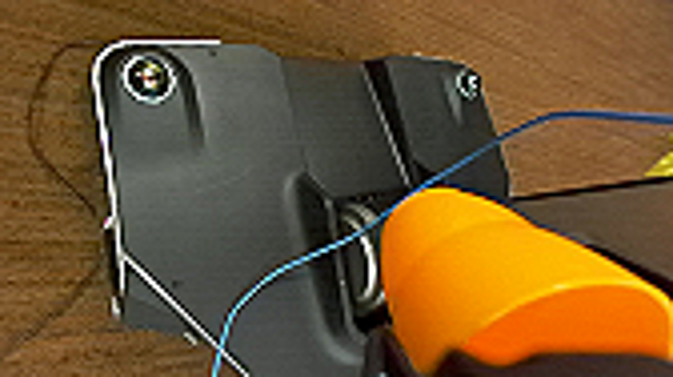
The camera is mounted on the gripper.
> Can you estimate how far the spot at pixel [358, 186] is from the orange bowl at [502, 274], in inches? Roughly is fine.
17 in
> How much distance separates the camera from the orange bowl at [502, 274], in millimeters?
111 mm
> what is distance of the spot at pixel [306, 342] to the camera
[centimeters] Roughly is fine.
41 cm
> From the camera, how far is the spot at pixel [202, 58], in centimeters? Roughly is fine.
46 cm
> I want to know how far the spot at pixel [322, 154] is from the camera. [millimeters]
539 mm
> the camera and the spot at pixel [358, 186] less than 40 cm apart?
no
